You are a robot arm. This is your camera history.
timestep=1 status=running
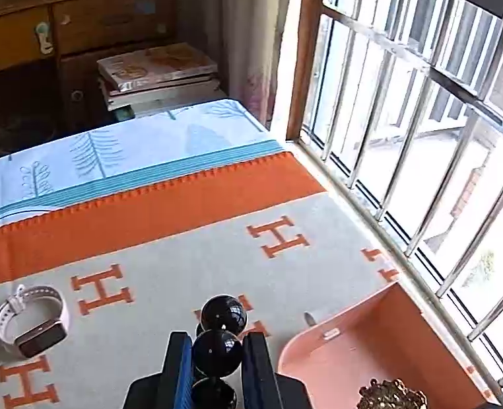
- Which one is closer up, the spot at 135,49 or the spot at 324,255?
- The spot at 324,255.
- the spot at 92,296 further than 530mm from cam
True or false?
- False.
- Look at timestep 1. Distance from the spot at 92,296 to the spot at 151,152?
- 211mm.
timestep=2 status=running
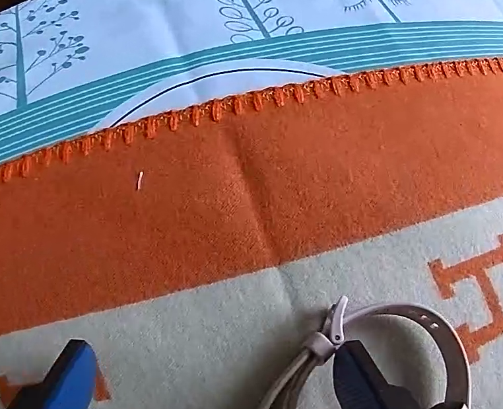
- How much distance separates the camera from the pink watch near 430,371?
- 130mm.
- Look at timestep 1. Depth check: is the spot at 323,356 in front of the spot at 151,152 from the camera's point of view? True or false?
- True.
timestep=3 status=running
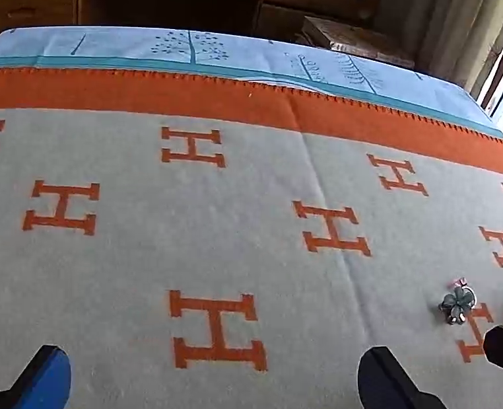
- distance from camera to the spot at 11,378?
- 151mm.
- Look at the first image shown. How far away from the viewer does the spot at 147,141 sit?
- 496mm.
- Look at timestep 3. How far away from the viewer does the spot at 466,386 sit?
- 200mm.
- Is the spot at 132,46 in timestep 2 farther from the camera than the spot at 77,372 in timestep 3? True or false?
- True.
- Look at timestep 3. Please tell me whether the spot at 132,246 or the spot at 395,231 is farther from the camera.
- The spot at 395,231.
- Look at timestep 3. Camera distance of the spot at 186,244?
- 231mm.
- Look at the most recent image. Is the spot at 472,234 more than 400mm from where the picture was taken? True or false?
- False.
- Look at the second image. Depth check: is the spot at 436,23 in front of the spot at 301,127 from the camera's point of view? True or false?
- False.
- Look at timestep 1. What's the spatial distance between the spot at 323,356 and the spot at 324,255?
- 108mm.
